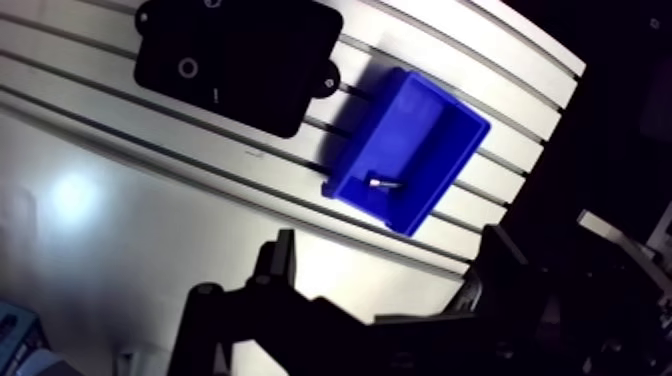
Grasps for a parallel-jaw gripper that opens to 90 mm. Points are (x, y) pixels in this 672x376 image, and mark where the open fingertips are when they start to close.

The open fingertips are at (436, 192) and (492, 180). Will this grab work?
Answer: No

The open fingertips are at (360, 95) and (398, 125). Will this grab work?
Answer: Yes

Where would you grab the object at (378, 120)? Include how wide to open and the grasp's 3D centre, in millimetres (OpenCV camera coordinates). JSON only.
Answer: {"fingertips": [[351, 113], [390, 133]], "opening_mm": 45, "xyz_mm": [50, -69, 382]}

